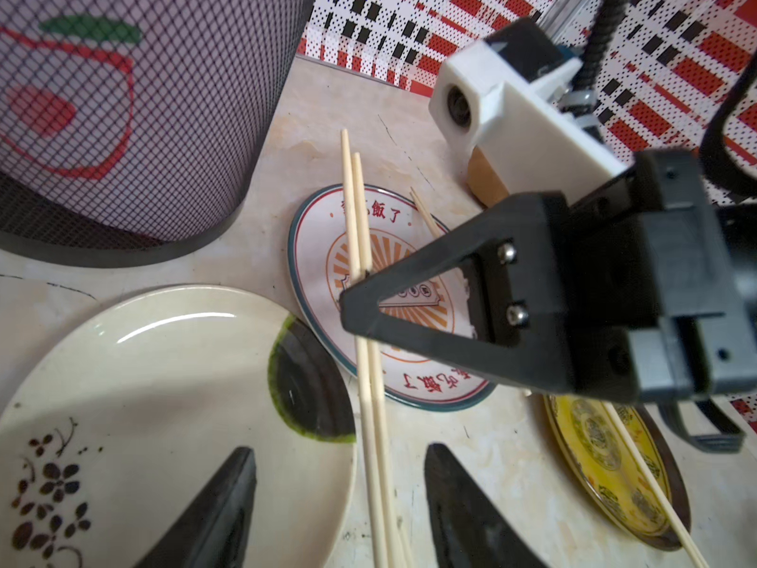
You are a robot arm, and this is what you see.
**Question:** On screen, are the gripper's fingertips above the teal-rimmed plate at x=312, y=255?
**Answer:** No.

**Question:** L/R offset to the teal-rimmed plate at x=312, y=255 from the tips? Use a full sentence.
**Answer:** Relative to the jaws, the side-to-side position of the teal-rimmed plate at x=312, y=255 is 1.9 cm to the left.

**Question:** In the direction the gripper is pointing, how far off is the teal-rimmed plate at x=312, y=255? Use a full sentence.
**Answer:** Projected onto the approach axis, the distance from the fingertips to the teal-rimmed plate at x=312, y=255 comes to 16.5 cm.

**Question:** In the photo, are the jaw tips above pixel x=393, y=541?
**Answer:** Yes.

